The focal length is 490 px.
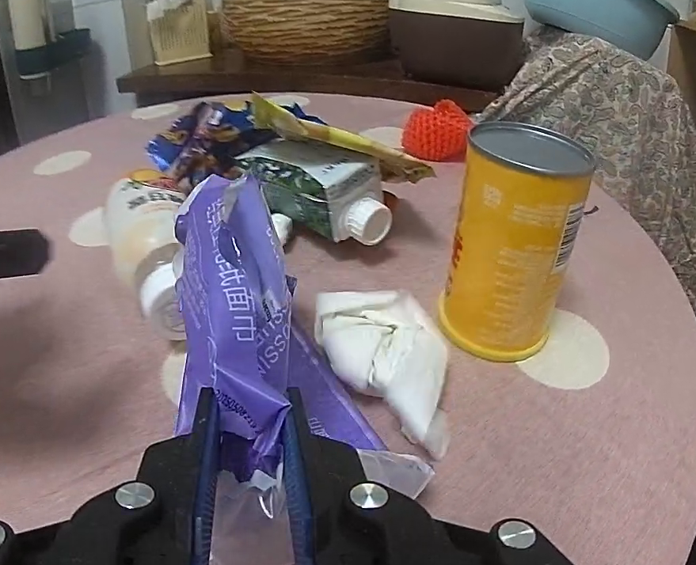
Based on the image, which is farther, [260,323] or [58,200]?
[58,200]

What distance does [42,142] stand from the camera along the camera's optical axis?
55.1 cm

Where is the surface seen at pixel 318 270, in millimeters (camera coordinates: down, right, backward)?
(-8, -19, -323)

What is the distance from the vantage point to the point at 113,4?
873 millimetres

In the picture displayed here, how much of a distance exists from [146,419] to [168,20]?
40.45 inches

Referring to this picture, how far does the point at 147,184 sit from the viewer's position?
0.948 feet

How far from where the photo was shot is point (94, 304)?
28.5 centimetres

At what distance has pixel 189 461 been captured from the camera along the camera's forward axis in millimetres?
83

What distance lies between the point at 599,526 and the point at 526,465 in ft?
0.157

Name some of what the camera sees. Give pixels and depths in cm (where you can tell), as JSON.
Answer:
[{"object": "purple plastic tissue wrapper", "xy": [241, 283]}, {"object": "pink dotted table", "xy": [526, 465], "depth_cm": 20.6}, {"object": "yellow can", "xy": [518, 244], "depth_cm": 22.4}]

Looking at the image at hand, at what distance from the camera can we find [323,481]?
0.278ft

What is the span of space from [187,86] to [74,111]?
342 mm

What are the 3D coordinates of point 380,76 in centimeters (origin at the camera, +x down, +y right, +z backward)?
(-36.5, 6.9, -81.9)

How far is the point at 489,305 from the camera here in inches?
9.74

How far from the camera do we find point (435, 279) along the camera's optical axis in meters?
0.321

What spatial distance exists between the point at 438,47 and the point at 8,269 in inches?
29.56

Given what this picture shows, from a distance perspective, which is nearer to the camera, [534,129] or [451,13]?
[534,129]

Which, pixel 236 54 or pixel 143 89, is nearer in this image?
pixel 143 89
